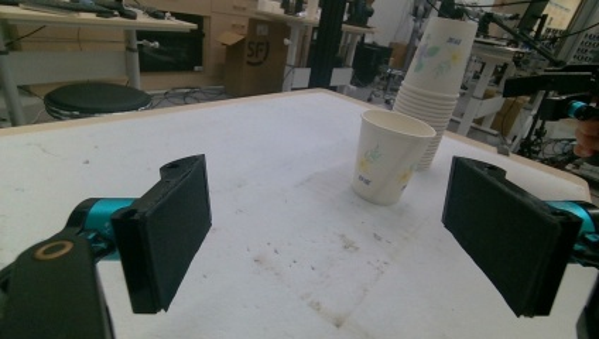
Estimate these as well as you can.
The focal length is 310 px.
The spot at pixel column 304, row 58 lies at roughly two hundred fifty-one centimetres from the camera.
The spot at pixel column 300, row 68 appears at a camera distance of two hundred twenty-nine centimetres.
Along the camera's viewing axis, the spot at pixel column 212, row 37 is two hundred sixty-five centimetres out.
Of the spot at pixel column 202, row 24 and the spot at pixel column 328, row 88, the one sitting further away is the spot at pixel column 202, row 24.
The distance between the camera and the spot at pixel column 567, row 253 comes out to six centimetres.
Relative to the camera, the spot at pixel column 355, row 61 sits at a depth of three hundred thirty-five centimetres.
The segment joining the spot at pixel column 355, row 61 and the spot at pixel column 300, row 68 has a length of one hundred thirty centimetres.
